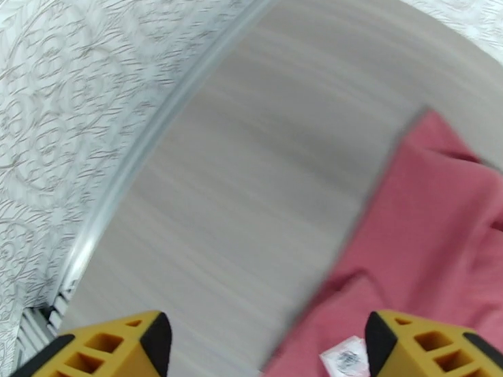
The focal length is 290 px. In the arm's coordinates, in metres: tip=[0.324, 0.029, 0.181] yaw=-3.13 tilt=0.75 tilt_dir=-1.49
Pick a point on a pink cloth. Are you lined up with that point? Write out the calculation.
Pink cloth: pixel (433, 250)
Spot straight below the gripper: (272, 295)
Error right in the image ≈ 0.170 m
Error up in the image ≈ 0.033 m
Image right, in the arm's axes = (cos(yaw), sin(yaw)) = (cos(-3.13), sin(-3.13)) = (-1.000, -0.012)
Image up, in the arm's axes = (-sin(yaw), cos(yaw)) = (0.012, -1.000)
Move = error right × image right + error up × image up = 0.170 × (-1.000, -0.012) + 0.033 × (0.012, -1.000) = (-0.170, -0.035) m
New position = tip + move = (0.324, 0.029) + (-0.170, -0.035) = (0.154, -0.006) m
Distance to move = √((-0.170)² + (-0.035)²) = 0.174 m
Lined up (within 0.02 m)? 0.174 ≥ 0.02, so no
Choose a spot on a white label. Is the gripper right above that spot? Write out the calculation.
White label: pixel (345, 361)
Spot straight below the gripper: (272, 295)
Error right in the image ≈ 0.072 m
Error up in the image ≈ -0.073 m
Image right, in the arm's axes = (cos(yaw), sin(yaw)) = (cos(-3.13), sin(-3.13)) = (-1.000, -0.012)
Image up, in the arm's axes = (-sin(yaw), cos(yaw)) = (0.012, -1.000)
Move = error right × image right + error up × image up = 0.072 × (-1.000, -0.012) + (-0.073) × (0.012, -1.000) = (-0.073, 0.072) m
New position = tip + move = (0.324, 0.029) + (-0.073, 0.072) = (0.251, 0.101) m
Distance to move = √((-0.073)² + 0.072²) = 0.103 m
Lined up (within 0.02 m)? 0.103 ≥ 0.02, so no
